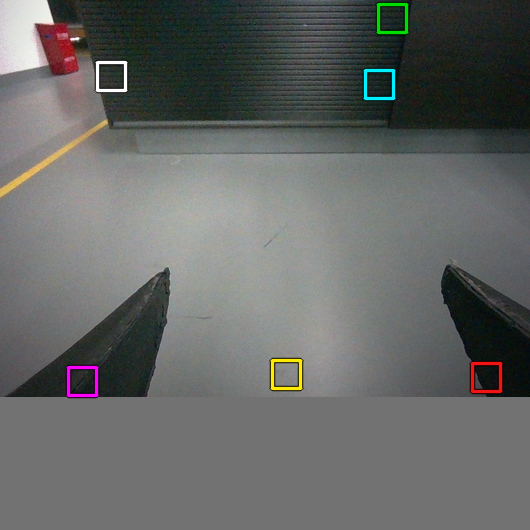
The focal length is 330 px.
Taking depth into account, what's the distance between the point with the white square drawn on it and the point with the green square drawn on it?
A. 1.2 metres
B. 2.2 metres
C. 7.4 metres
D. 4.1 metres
A.

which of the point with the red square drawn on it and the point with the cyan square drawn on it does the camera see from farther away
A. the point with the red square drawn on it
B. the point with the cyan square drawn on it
B.

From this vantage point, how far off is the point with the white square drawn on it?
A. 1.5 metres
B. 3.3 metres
A.

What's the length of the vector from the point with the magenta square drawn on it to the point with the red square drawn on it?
0.1 metres

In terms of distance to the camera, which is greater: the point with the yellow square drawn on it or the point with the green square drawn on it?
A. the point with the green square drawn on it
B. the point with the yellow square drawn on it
A.

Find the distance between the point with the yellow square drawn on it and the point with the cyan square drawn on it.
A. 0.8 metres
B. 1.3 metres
B.

